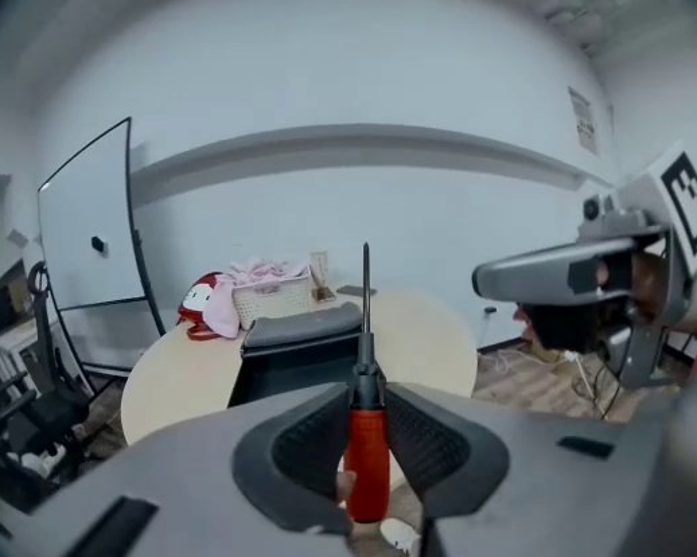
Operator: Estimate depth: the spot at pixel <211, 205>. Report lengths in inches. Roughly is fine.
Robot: 37 in
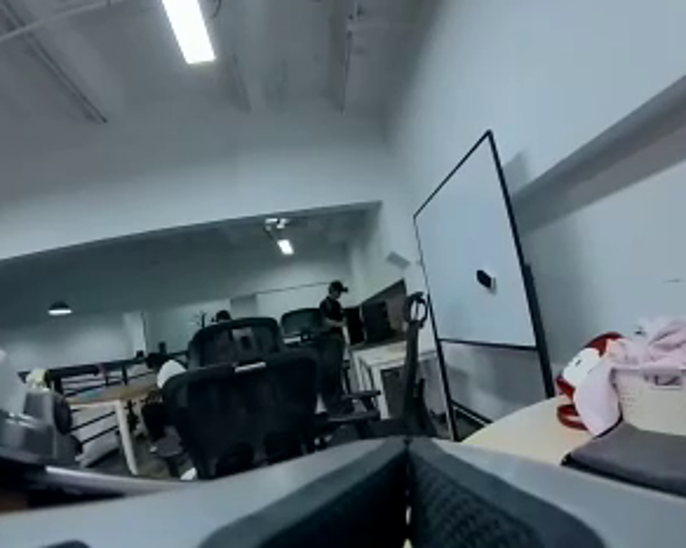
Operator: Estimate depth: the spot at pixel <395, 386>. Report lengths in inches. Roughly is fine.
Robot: 96 in
